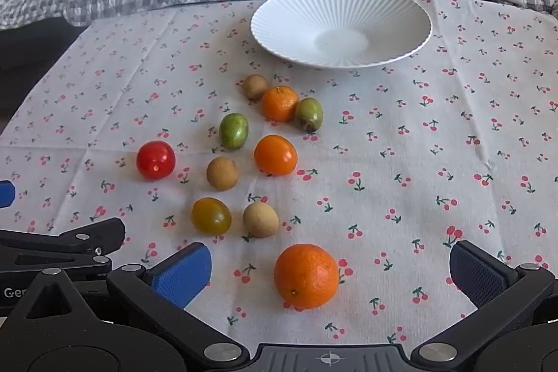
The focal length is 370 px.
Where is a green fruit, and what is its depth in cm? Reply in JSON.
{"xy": [233, 130], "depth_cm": 32.4}
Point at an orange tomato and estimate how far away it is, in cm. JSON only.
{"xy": [274, 152], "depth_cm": 30.4}
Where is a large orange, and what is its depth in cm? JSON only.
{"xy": [304, 270], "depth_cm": 22.1}
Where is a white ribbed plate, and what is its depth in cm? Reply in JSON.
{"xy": [331, 26], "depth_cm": 46.6}
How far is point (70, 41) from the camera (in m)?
0.571
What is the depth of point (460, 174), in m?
0.310
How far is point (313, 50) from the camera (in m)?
0.427
